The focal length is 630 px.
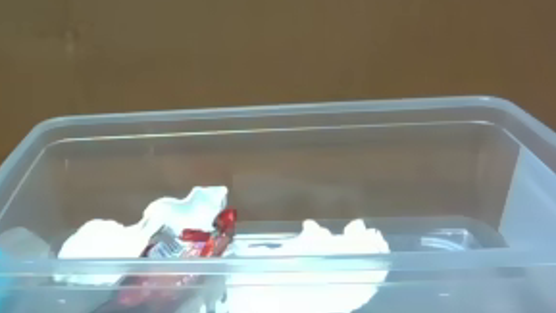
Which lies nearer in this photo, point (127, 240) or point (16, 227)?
point (16, 227)

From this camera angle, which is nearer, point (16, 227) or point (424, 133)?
point (16, 227)

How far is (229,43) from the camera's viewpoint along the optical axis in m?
0.58

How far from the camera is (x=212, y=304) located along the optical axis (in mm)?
276

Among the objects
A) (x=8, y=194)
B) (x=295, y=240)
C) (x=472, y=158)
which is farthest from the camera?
(x=472, y=158)

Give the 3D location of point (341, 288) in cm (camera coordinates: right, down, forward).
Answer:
(2.6, 5.7, 27.8)

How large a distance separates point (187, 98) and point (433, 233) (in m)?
0.26

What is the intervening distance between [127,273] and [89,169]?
0.611ft

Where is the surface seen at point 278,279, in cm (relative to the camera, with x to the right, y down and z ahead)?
(-0.1, 5.3, 27.0)

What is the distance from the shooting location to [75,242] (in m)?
0.41

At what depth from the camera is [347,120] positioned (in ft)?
1.42

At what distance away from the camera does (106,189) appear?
0.44 metres

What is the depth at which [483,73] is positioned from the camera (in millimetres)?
614

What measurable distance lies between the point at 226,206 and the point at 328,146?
8.2cm

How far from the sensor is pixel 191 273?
0.26 metres

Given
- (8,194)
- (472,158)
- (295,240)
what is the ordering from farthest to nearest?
(472,158)
(295,240)
(8,194)

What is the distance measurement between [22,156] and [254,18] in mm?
277

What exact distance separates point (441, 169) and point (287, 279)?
211mm

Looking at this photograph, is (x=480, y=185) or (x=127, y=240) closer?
(x=127, y=240)

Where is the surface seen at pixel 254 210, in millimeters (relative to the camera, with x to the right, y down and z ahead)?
(-18, 39, 458)

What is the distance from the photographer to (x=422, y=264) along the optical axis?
0.27m

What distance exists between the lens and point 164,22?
22.38 inches
